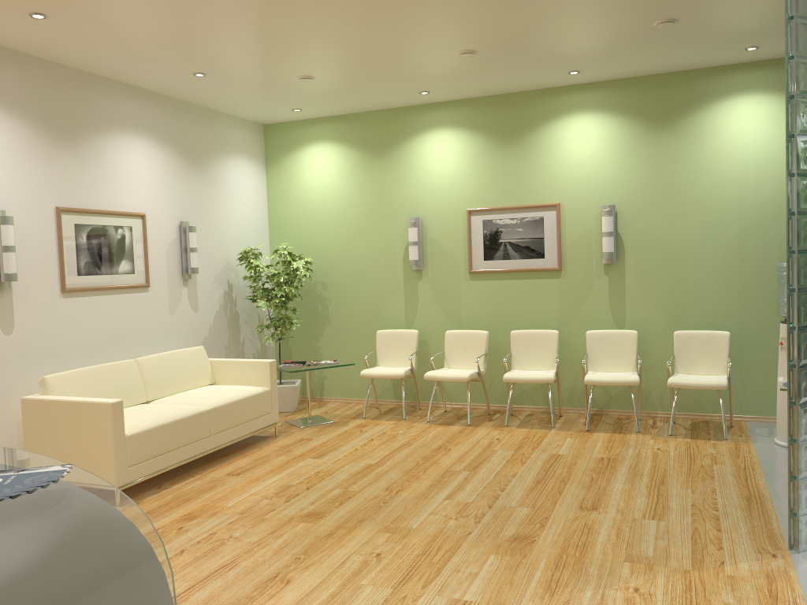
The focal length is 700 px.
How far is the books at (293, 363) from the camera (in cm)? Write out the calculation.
Opposite edges: (282, 363), (306, 363)
Real span: about 23.9 cm
Span in pixels = 306 - 282 = 24 px
Distance = focal length * real span / span in pixels = 700 * 23.9 / 24 = 697.1 cm
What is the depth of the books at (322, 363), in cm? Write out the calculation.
Opposite edges: (306, 363), (338, 361)
Real span: about 33.8 cm
Span in pixels = sqrt((338 - 306)^2 + (363 - 361)^2) = 32 px
Distance = focal length * real span / span in pixels = 700 * 33.8 / 32 = 739.4 cm
